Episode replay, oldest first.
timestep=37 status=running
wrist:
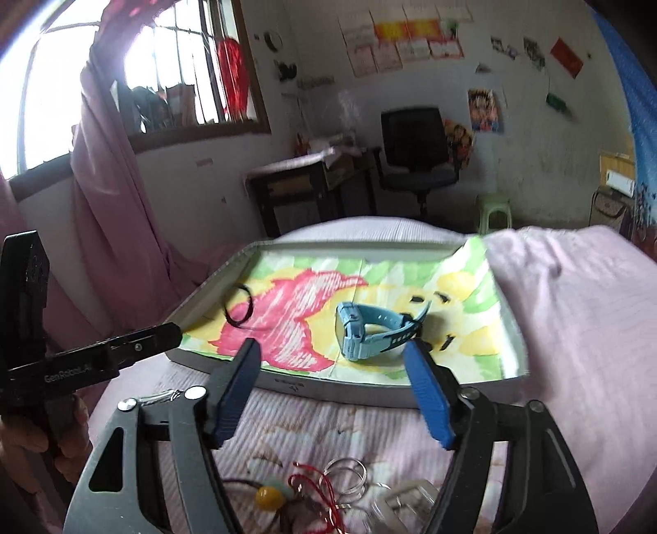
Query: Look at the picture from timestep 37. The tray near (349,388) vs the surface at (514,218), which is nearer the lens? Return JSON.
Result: {"estimate": "tray near (349,388)"}
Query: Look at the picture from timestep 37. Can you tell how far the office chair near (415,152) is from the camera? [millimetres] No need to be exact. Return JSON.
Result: {"estimate_mm": 1544}
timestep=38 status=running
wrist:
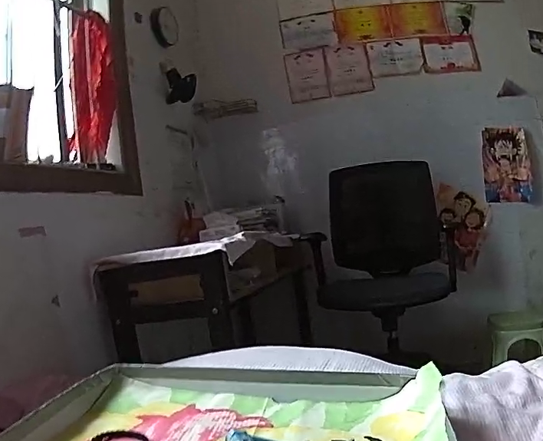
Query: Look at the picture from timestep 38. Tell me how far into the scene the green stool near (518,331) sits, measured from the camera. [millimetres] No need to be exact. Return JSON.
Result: {"estimate_mm": 1619}
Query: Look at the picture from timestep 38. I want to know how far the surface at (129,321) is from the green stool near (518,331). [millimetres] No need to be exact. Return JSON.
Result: {"estimate_mm": 1410}
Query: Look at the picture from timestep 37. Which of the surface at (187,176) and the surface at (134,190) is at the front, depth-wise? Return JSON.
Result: {"estimate": "surface at (134,190)"}
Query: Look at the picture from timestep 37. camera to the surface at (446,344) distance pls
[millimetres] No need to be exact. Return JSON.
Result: {"estimate_mm": 213}
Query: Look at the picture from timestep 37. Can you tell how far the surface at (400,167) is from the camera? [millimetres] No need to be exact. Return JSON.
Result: {"estimate_mm": 1655}
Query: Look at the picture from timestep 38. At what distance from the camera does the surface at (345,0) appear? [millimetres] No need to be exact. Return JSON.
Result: {"estimate_mm": 2257}
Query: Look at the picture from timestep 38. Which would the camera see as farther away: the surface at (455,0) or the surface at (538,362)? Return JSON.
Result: {"estimate": "surface at (455,0)"}
